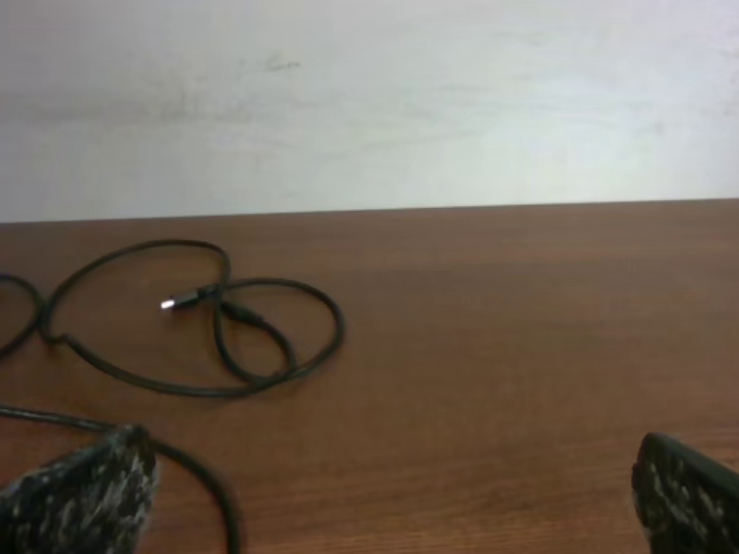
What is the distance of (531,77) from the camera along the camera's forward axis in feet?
1.830

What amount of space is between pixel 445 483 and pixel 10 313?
400 mm

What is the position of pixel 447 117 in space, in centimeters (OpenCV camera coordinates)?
(9.1, -18.5, 57.7)

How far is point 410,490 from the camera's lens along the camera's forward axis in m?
0.283

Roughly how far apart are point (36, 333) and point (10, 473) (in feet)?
0.499

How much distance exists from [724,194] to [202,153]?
0.675 m

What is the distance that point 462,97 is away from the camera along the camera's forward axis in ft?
1.859

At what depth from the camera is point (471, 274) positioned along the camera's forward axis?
0.489m

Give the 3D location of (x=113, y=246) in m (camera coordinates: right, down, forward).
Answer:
(-0.273, -0.032, 0.553)

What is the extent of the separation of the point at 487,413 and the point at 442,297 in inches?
5.68

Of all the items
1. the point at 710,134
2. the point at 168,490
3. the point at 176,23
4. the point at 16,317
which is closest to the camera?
the point at 168,490

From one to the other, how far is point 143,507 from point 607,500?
26.2 cm

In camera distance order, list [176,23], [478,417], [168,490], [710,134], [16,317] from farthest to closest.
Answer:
1. [710,134]
2. [176,23]
3. [16,317]
4. [478,417]
5. [168,490]

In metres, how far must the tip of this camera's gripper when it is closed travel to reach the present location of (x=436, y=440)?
0.230

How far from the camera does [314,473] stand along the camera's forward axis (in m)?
0.295

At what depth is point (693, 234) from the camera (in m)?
0.553

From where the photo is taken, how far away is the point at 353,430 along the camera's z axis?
1.060 ft

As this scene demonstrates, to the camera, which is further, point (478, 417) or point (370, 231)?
point (370, 231)

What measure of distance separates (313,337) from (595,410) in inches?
8.55

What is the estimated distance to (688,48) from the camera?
54.7 cm

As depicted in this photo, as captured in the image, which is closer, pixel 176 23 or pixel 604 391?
pixel 604 391

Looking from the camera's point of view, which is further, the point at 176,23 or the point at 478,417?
the point at 176,23

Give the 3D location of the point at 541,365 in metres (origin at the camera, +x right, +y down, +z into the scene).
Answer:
(0.130, 0.067, 0.370)

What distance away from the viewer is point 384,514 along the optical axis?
0.270 meters

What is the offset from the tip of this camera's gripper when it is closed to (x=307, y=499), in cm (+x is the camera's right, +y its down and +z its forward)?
(-4.0, 9.0, 18.5)

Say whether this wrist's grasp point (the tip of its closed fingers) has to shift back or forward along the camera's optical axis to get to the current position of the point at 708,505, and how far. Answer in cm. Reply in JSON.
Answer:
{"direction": "back", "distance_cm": 2.4}

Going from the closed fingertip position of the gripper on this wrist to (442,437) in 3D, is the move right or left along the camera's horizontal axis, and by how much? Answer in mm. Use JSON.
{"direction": "right", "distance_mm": 41}
